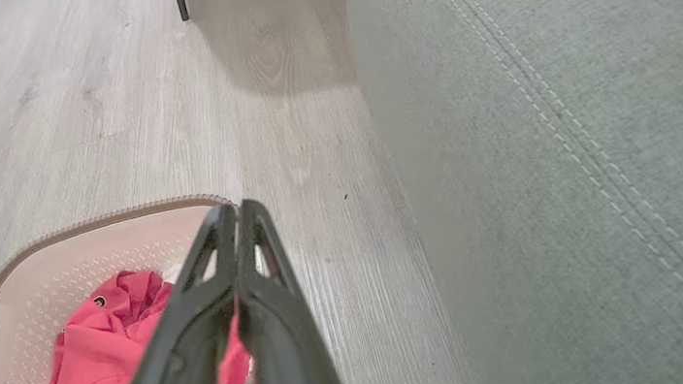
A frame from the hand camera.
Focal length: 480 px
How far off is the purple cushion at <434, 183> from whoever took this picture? I can't answer that: there isn't a purple cushion in the photo.
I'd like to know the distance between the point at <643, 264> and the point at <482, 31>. around 0.145 meters
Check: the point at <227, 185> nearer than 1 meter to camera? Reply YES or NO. YES
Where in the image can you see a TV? This photo doesn't show any TV.
